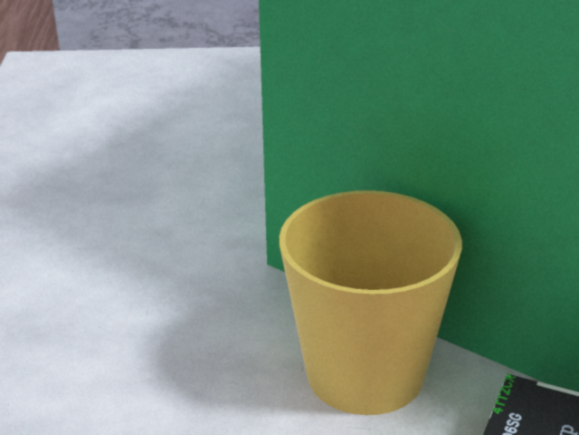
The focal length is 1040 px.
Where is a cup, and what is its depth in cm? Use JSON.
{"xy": [363, 327], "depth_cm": 49.9}
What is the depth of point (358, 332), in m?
0.502
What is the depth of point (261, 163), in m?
0.763
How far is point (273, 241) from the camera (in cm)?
64.3
